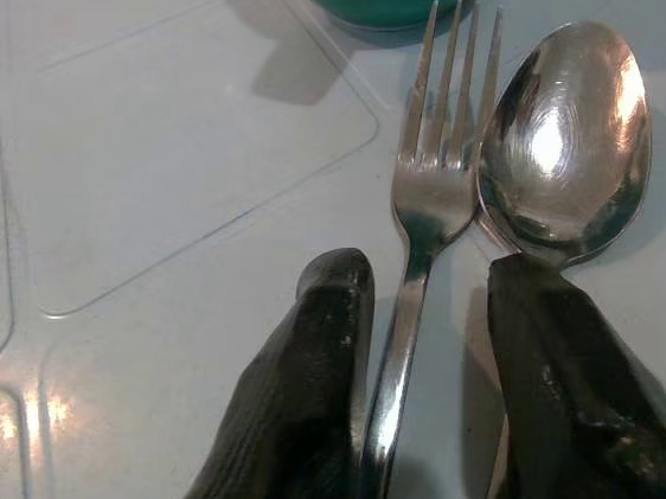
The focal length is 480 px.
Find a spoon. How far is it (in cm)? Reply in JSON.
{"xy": [568, 140], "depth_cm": 11.8}
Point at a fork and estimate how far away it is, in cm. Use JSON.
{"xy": [431, 189], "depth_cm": 12.3}
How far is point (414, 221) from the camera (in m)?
0.118
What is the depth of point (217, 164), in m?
0.139
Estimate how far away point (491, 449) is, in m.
0.091
